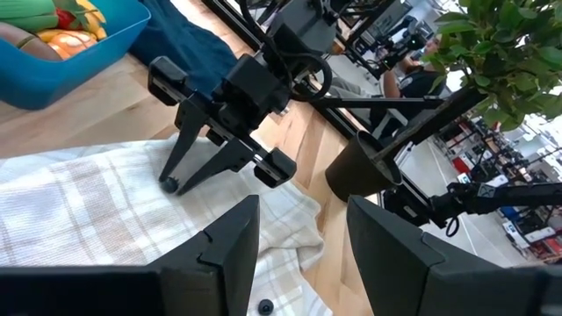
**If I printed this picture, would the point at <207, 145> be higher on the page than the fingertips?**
yes

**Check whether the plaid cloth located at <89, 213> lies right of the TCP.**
no

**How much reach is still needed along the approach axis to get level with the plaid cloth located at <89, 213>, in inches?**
roughly 3.5 inches

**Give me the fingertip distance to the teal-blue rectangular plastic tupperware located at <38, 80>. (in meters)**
roughly 0.248 meters

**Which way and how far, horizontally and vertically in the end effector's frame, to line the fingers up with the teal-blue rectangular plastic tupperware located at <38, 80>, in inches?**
left by 8.1 inches, up by 1.5 inches

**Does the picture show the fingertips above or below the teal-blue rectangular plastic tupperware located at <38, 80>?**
below

